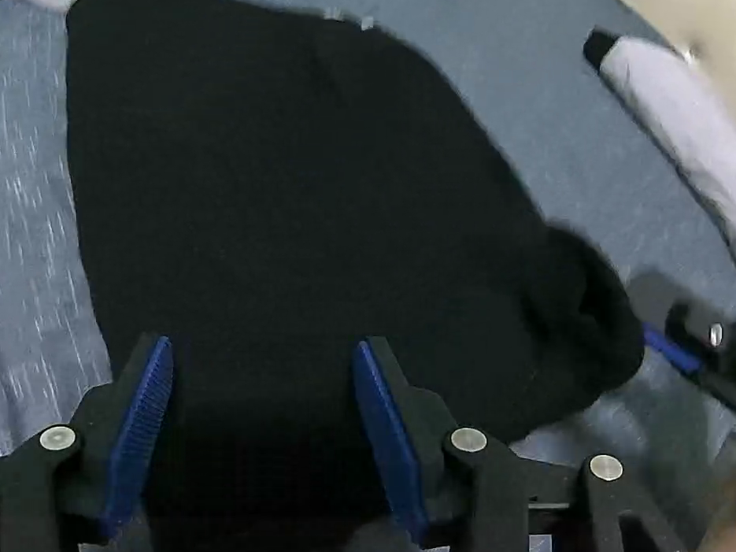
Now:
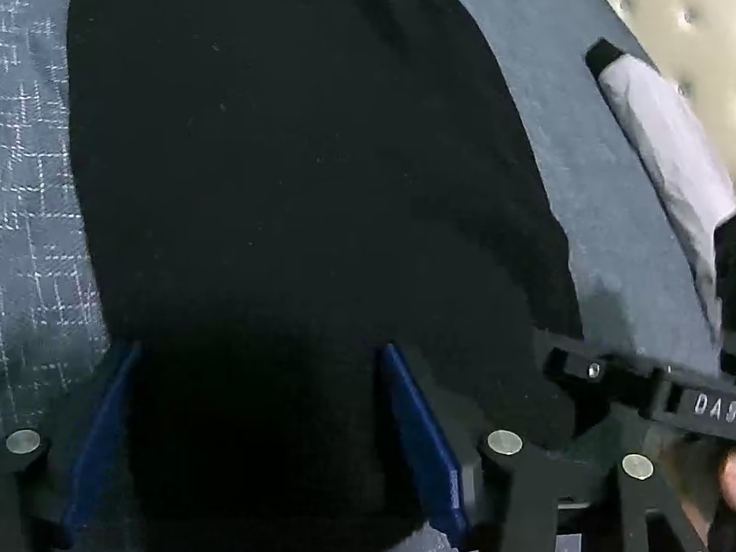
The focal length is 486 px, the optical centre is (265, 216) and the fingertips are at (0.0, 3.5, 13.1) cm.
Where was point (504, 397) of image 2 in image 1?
[488, 400]
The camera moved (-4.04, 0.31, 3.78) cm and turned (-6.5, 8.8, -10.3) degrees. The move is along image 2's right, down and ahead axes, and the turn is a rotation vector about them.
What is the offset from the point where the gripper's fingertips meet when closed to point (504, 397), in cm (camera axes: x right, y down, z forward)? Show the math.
Match in image 1: (488, 400)
Lens distortion: too large to triangulate
Depth by eye ≈ 14.5 cm
Right of the camera ≈ 8.3 cm
Down from the camera ≈ 6.2 cm
Offset = (right, down, depth) - fingertips = (8.3, 6.2, 14.5) - (0.0, 3.5, 13.1) = (8.3, 2.7, 1.4) cm
Between the fingers? no
